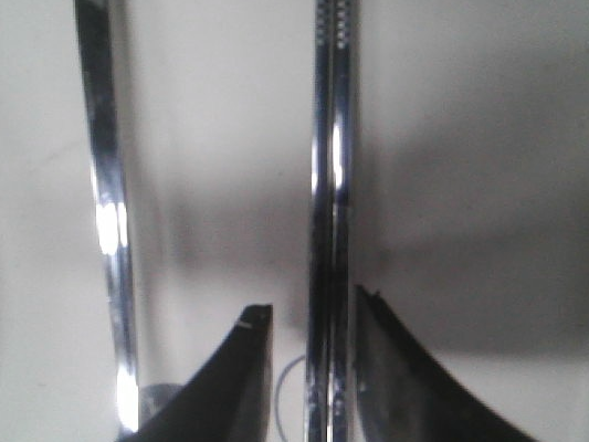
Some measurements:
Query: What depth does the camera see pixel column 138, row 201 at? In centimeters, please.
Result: Approximately 13.7 centimeters
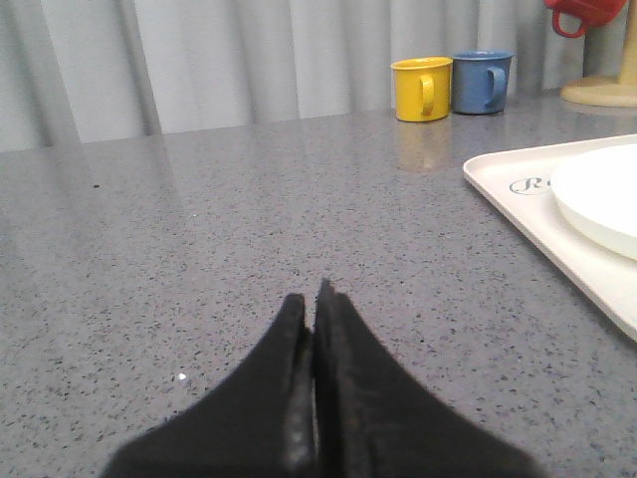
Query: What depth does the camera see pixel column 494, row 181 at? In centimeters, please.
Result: Approximately 40.6 centimeters
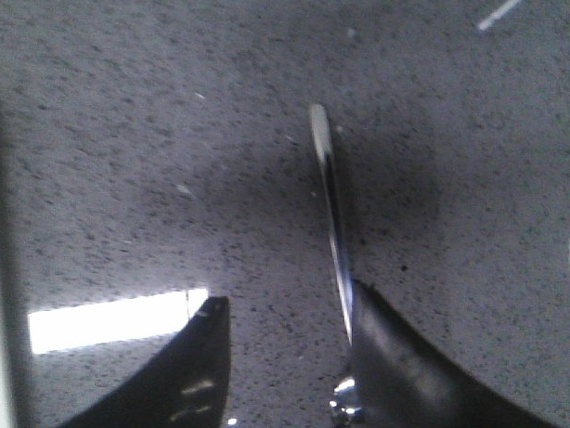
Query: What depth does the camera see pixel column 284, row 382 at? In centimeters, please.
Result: Approximately 24.4 centimeters
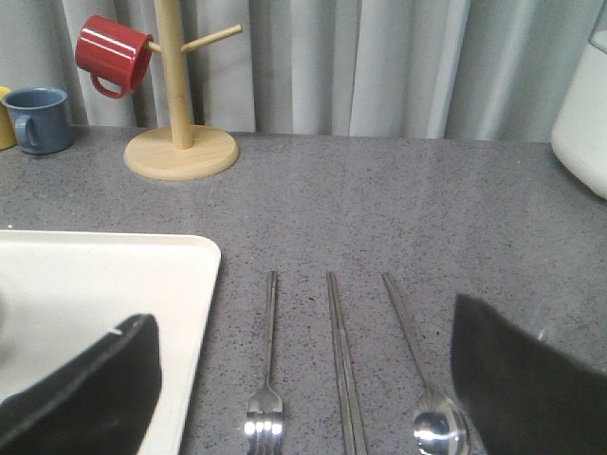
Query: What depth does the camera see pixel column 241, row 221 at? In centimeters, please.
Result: Approximately 51.5 centimeters
